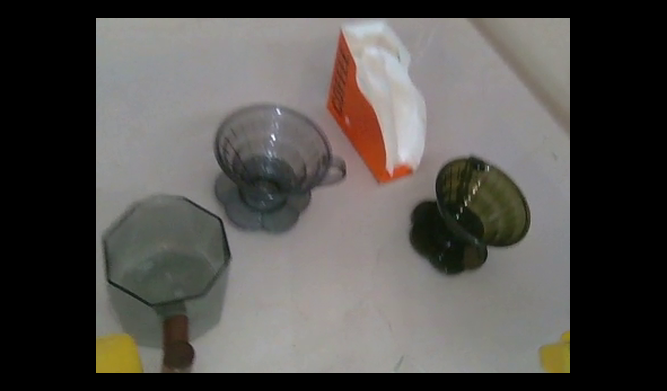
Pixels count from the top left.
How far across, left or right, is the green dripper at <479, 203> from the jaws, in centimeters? Right: 13.2 cm
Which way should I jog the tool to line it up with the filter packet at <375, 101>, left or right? Right
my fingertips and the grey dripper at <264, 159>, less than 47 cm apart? Yes
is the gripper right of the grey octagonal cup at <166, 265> Yes
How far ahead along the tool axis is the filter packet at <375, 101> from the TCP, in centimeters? 38.5 cm
